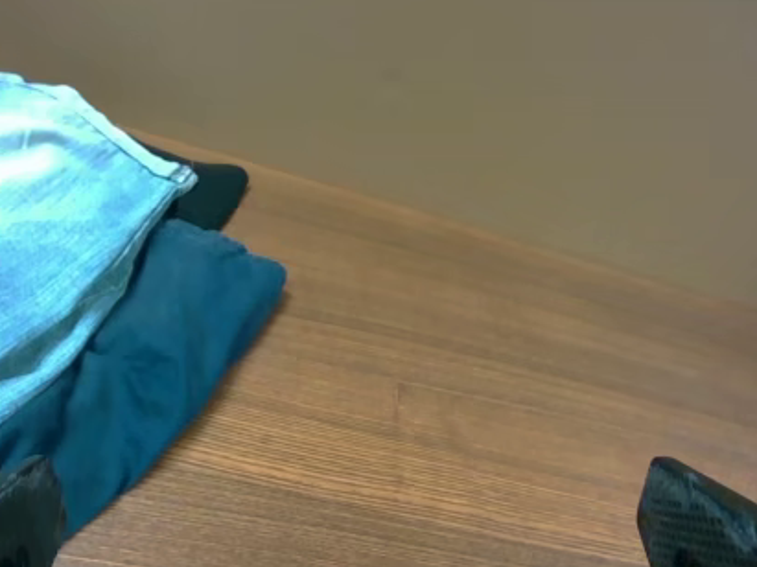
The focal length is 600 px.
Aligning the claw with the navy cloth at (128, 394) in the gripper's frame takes 11.4 centimetres to the left and 11.3 centimetres down.
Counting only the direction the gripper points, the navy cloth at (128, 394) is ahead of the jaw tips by 17.1 centimetres.
